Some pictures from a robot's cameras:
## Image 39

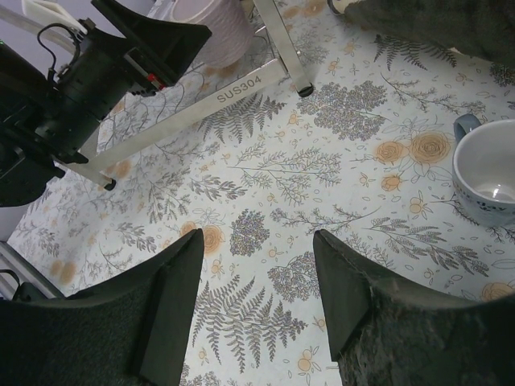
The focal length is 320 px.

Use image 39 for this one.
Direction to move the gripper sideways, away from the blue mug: left.
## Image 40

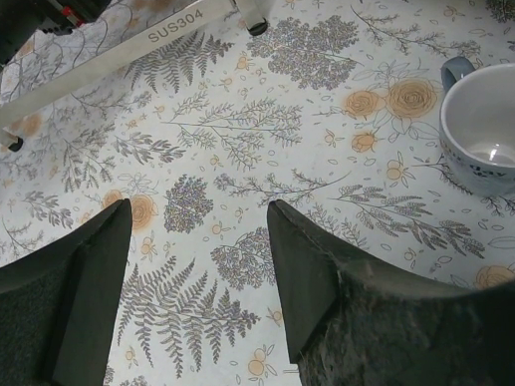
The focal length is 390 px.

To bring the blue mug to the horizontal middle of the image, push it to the left.
